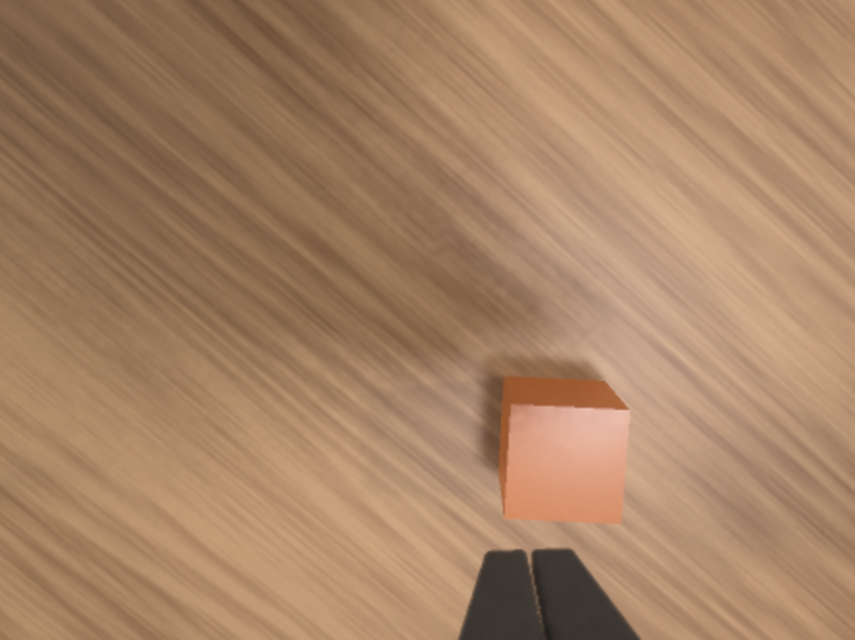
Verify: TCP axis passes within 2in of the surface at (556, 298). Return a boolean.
True
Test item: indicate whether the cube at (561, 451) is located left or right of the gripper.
Easy: right.
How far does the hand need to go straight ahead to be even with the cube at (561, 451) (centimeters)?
Something like 5.0cm.
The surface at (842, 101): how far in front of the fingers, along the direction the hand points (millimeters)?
80mm in the pointing direction.
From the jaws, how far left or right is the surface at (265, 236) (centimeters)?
Roughly 6.2cm left.
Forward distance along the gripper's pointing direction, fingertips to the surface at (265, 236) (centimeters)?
The surface at (265, 236): 8.0cm.
